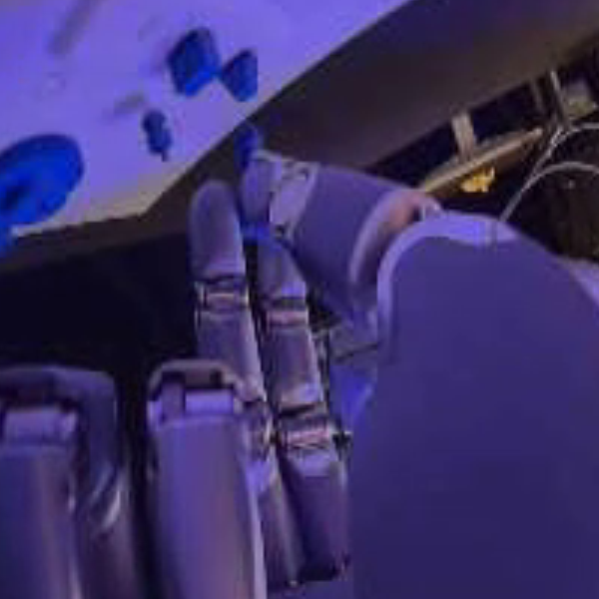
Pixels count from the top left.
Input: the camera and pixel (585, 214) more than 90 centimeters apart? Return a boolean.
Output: true
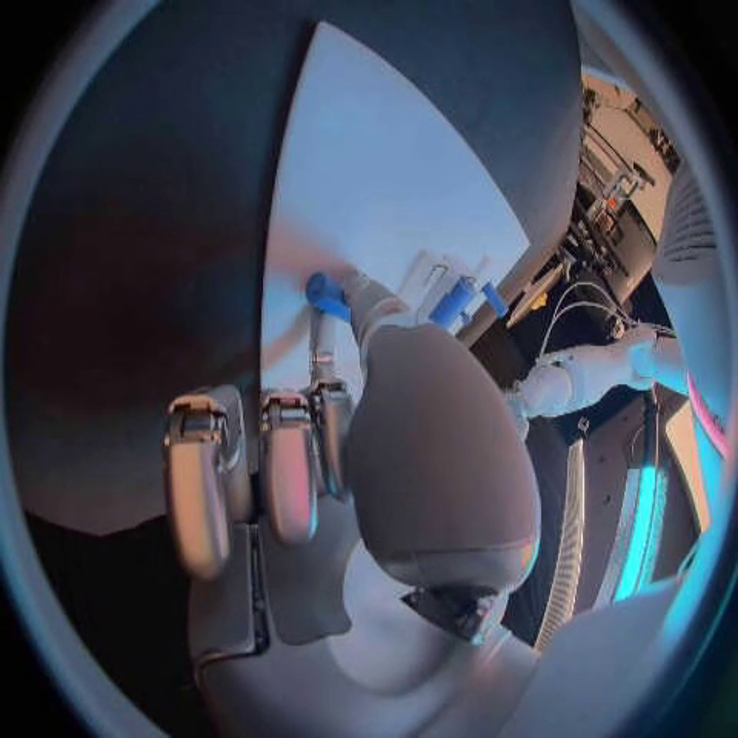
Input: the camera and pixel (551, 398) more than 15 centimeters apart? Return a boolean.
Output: true
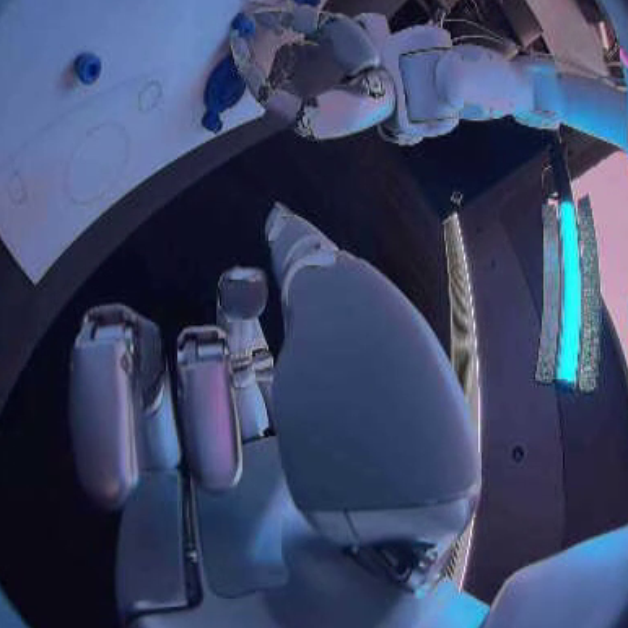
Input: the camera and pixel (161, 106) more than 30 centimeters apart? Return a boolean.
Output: false
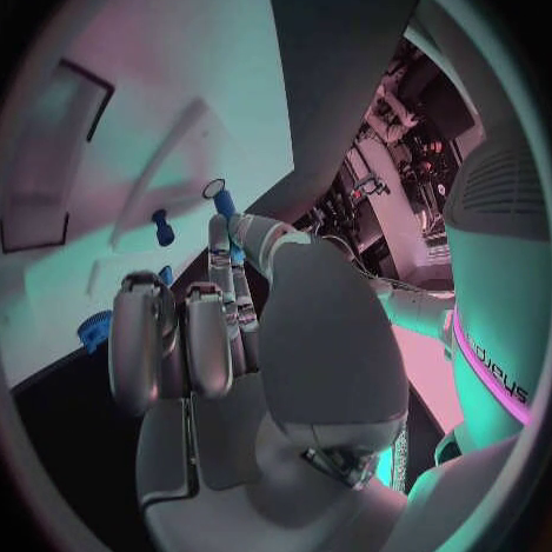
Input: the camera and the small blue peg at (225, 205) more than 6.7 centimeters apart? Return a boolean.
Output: true
